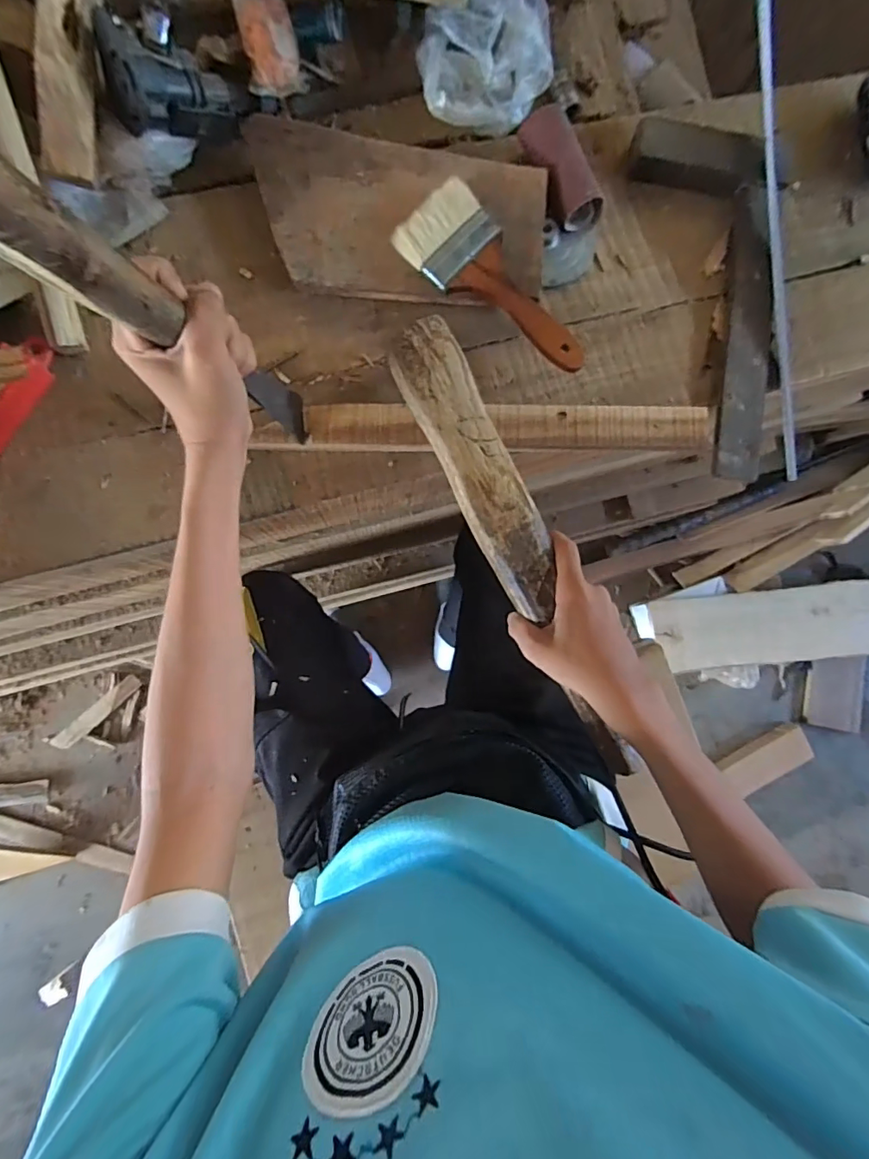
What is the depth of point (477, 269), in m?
0.41
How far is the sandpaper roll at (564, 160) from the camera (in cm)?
43.7
